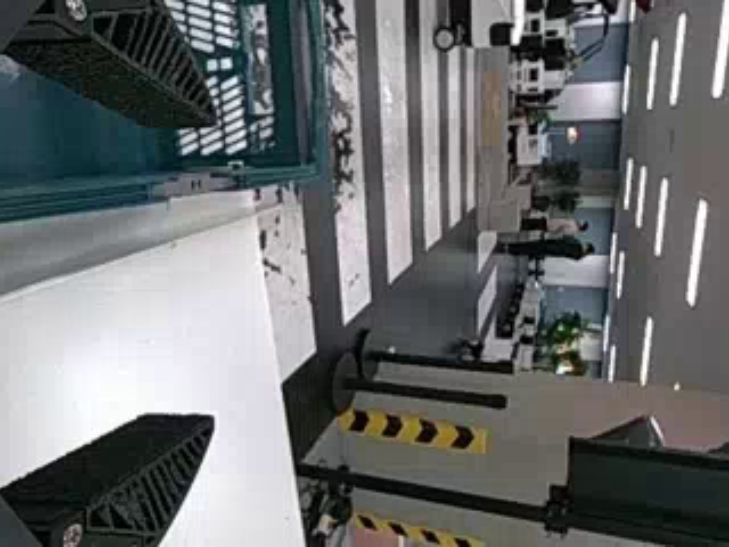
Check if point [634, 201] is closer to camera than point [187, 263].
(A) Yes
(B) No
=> (B)
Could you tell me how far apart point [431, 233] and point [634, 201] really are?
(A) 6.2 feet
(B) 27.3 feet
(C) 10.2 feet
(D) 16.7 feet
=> (B)
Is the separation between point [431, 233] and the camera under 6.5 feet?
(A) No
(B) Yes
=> (A)
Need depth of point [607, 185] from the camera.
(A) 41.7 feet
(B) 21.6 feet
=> (A)
